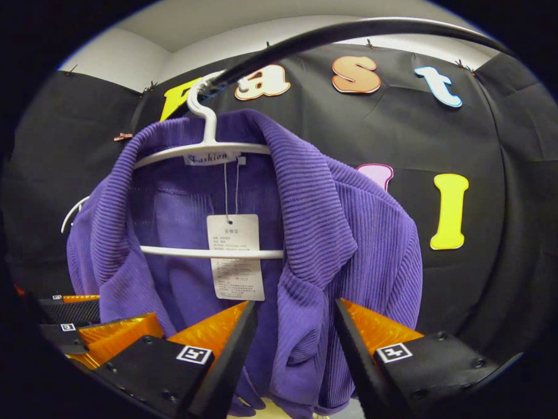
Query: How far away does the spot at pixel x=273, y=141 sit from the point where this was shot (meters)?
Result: Approx. 0.126 meters.
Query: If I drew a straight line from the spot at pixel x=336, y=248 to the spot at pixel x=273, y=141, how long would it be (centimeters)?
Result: Approx. 9.3 centimeters.
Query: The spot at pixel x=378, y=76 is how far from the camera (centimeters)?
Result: Approx. 51.4 centimeters.
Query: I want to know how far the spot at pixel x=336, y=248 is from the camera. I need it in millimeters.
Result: Approx. 129 millimeters.
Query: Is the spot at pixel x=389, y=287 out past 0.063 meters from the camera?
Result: Yes.
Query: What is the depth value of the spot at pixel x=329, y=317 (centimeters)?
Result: Approx. 12.9 centimeters.
